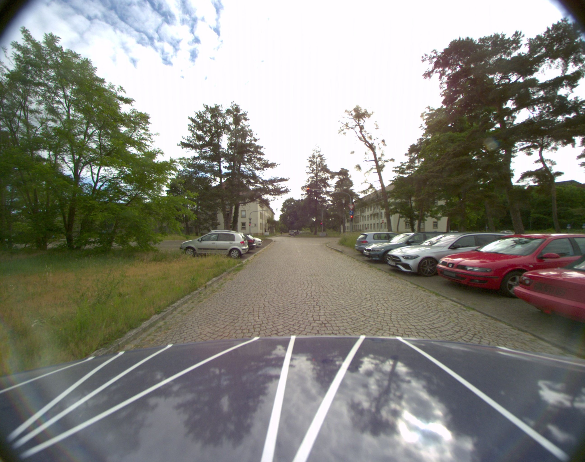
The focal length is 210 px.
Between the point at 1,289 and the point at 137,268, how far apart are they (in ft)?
10.8

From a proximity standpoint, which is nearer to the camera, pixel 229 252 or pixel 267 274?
pixel 267 274

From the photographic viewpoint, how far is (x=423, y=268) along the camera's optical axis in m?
6.84

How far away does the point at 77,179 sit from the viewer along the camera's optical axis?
9535mm

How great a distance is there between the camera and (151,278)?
7.07m

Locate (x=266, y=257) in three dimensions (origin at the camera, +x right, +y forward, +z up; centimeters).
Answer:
(-171, 1318, -154)

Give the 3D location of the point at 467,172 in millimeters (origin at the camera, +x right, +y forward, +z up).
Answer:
(10439, 12367, 3678)

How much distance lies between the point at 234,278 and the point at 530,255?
902 cm

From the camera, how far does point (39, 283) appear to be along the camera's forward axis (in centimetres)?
578

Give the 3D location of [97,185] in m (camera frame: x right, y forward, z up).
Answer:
(-10.25, 10.72, 2.48)

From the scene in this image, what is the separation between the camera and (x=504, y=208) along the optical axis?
12.7 metres

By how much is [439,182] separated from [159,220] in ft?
52.8

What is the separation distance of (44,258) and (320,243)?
2219 cm

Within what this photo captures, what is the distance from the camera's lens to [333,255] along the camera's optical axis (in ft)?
46.6

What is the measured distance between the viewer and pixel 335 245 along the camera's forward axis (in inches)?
871

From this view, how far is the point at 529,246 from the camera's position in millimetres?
5182

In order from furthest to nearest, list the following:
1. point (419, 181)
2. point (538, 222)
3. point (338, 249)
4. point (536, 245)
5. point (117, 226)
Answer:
point (538, 222) > point (338, 249) > point (419, 181) > point (117, 226) > point (536, 245)

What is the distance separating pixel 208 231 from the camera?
6013cm

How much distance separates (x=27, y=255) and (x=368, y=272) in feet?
48.1

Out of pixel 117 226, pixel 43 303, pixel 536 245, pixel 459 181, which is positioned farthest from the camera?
pixel 459 181

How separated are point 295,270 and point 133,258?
7.67 meters

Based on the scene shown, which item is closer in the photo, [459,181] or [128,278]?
[128,278]
